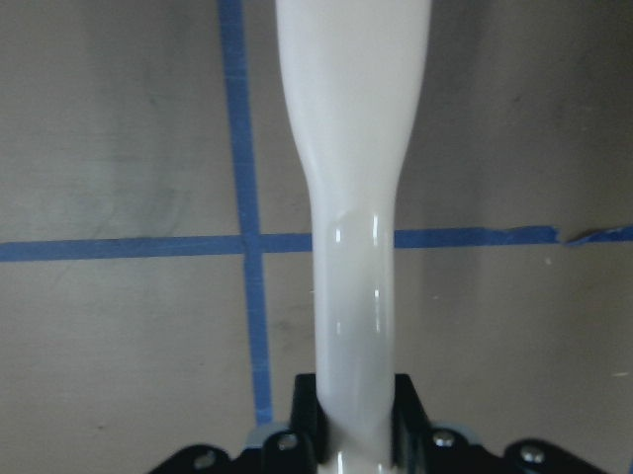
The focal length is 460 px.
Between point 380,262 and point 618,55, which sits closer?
point 380,262

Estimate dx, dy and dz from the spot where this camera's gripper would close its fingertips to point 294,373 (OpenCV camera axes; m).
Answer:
(-0.027, 0.018, 0.096)

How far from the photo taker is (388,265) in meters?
0.118

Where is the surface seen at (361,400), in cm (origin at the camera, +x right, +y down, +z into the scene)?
(1.0, 4.4, 12.1)

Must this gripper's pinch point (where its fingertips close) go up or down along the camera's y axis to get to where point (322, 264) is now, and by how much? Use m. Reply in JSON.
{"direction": "up", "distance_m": 0.052}

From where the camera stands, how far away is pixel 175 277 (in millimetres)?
230

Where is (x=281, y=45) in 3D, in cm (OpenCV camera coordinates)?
(-1.0, -4.6, 11.0)

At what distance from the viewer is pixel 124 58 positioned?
0.630 feet

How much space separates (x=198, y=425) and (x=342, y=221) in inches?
8.08

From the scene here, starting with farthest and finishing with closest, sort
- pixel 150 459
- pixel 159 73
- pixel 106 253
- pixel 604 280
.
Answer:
pixel 150 459, pixel 604 280, pixel 106 253, pixel 159 73

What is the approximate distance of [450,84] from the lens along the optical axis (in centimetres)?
20.3

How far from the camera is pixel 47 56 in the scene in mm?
190

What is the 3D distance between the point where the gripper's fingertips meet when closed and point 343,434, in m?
0.037

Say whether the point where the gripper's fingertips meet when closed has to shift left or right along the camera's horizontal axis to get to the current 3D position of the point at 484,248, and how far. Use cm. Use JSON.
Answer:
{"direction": "right", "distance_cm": 7.2}

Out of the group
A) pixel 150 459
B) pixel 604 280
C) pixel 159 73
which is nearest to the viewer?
pixel 159 73

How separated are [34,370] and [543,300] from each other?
0.278 m

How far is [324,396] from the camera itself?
0.405 ft

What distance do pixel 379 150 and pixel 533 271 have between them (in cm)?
16.7

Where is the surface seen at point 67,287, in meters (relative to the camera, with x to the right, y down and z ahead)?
(-0.128, 0.027, 0.229)

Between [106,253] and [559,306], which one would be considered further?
[559,306]

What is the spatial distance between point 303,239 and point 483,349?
4.77 inches

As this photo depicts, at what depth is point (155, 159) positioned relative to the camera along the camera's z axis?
0.208m

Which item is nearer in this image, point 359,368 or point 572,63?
point 359,368

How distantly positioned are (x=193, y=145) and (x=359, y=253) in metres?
0.123

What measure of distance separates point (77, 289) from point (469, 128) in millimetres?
207

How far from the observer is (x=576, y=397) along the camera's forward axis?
273mm

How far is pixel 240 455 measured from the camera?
11.4 cm
